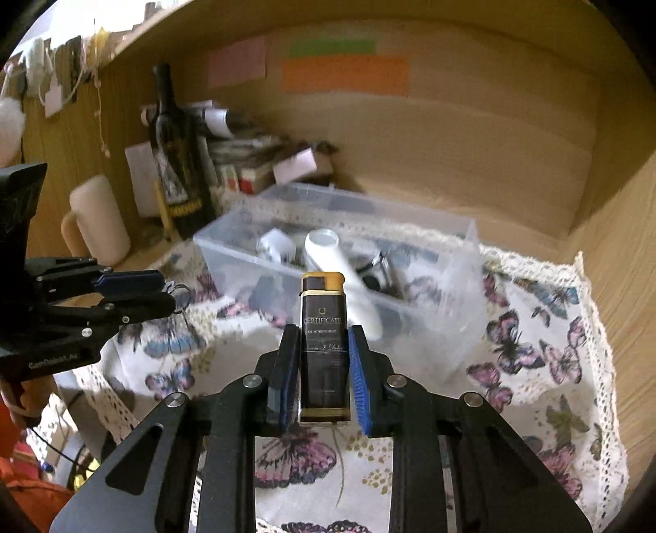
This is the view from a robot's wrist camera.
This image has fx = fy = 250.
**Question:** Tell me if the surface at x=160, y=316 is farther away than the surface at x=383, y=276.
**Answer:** No

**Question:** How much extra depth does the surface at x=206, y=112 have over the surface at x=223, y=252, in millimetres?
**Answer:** 80

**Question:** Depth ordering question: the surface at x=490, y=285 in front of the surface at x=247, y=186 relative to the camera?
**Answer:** Yes

